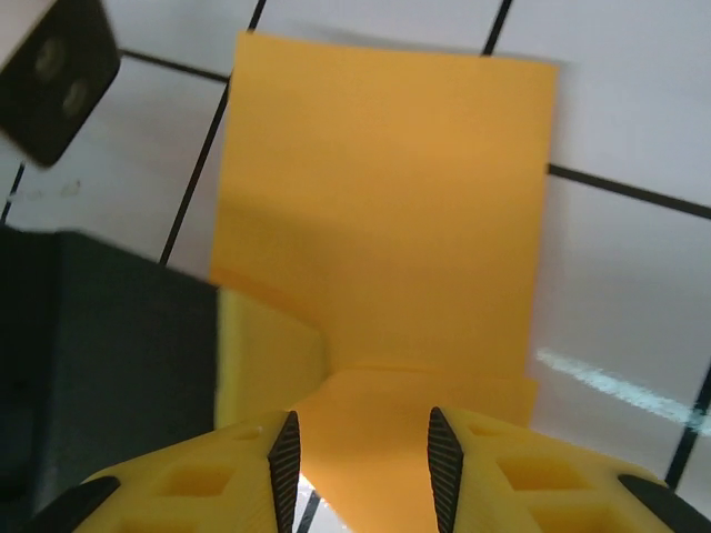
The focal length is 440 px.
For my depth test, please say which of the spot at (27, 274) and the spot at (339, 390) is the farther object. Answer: the spot at (339, 390)
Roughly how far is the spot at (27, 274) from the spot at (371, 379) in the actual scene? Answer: 4.2 inches
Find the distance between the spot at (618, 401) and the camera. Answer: 5.4 inches
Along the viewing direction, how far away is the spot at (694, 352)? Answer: 5.2 inches
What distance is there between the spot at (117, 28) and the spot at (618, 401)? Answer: 10.3 inches
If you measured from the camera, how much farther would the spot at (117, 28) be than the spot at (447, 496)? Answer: 5.2 inches
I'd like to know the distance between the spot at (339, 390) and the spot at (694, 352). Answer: 4.5 inches
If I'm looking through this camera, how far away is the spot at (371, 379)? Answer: 6.2 inches
